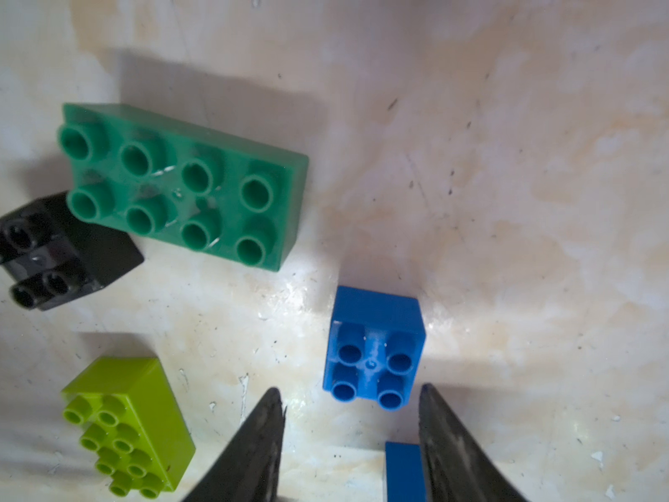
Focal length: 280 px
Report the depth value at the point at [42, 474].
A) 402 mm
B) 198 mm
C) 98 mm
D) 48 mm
B
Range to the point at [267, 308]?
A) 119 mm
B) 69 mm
A
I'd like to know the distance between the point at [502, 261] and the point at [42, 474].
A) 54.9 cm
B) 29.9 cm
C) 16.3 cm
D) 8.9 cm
B
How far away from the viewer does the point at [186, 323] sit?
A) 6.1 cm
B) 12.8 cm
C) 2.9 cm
B
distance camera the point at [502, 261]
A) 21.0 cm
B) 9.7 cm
B
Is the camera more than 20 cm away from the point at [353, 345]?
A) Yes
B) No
B
